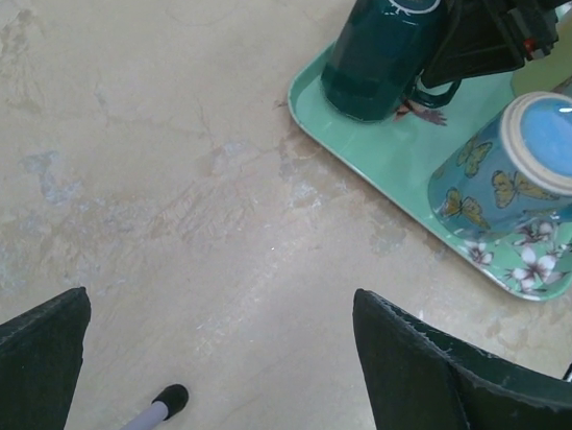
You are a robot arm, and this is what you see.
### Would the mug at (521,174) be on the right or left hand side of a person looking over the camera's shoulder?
Right

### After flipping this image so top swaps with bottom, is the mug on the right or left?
Right

